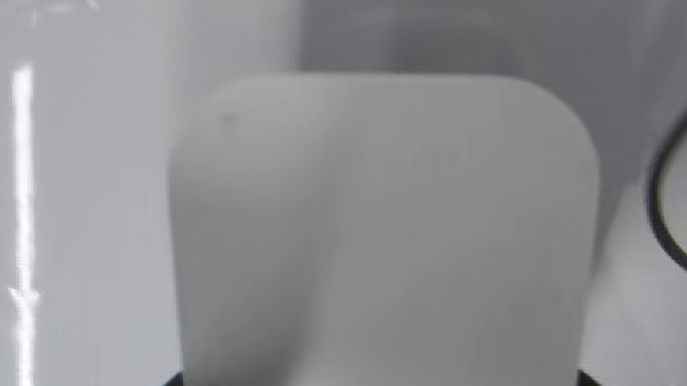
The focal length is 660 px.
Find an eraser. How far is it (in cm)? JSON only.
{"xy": [381, 285], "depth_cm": 9.5}
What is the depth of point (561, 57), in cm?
15.1
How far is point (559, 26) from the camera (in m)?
0.149
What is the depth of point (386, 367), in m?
0.098
